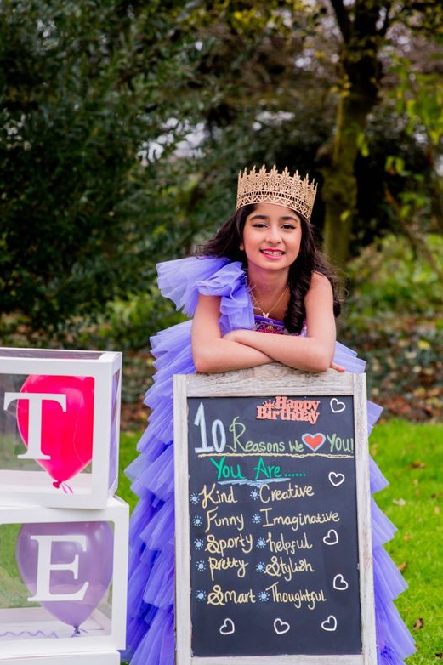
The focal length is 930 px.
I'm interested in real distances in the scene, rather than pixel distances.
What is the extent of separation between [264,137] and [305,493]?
310 inches

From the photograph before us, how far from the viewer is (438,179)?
28.6 feet

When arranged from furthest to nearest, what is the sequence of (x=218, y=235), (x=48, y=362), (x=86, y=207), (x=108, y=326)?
(x=108, y=326)
(x=86, y=207)
(x=218, y=235)
(x=48, y=362)

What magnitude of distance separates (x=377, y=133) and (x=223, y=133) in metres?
3.22

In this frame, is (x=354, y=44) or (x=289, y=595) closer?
(x=289, y=595)

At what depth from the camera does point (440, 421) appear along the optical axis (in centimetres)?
796

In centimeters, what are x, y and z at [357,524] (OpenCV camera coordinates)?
(45, 64, 305)

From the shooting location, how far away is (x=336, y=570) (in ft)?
9.95

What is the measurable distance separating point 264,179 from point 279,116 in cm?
757

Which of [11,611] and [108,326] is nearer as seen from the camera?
[11,611]

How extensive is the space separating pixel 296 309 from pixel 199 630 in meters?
1.18

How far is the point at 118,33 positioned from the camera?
7.25 metres

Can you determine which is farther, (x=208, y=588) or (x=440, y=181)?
(x=440, y=181)

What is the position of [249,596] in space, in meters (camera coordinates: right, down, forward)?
(0.09, 0.86, 2.99)

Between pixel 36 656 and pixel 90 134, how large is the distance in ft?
14.7

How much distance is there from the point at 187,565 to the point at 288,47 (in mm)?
8262

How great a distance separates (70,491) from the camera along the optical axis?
2.76m

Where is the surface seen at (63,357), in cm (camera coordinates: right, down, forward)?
(-49, 8, 286)

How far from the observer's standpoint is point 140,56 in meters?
6.92

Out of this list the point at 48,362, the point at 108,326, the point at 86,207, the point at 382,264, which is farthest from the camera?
the point at 382,264

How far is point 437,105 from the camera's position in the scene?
7598mm

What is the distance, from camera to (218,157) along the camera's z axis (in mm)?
7554

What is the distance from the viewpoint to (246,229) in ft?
10.9
